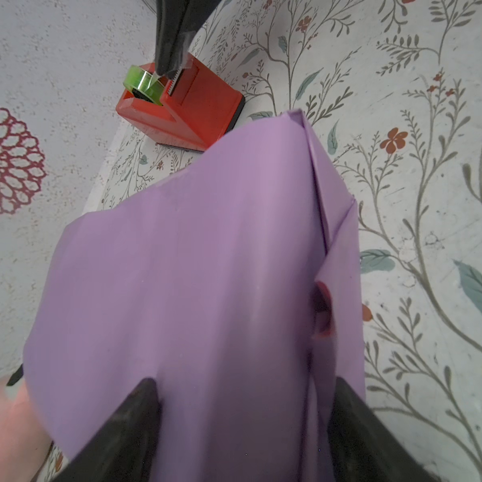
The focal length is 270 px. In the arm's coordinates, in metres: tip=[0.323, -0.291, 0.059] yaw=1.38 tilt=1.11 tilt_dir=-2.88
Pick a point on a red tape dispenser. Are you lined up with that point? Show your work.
Red tape dispenser: pixel (186, 111)
Going straight down, the gripper lands at: (243, 394)
Error right in the image ≈ -0.073 m
Error up in the image ≈ 0.202 m
Image right, in the arm's axes = (cos(yaw), sin(yaw)) = (cos(1.38), sin(1.38)) = (0.190, 0.982)
Image up, in the arm's axes = (-sin(yaw), cos(yaw)) = (-0.982, 0.190)
Move = error right × image right + error up × image up = -0.073 × (0.190, 0.982) + 0.202 × (-0.982, 0.190) = (-0.212, -0.033) m
Target = tip + move = (0.323, -0.291) + (-0.212, -0.033) = (0.111, -0.324) m
Length of the move = √((-0.212)² + (-0.033)²) = 0.215 m
Lined up (within 0.02 m)? 0.215 ≥ 0.02, so no
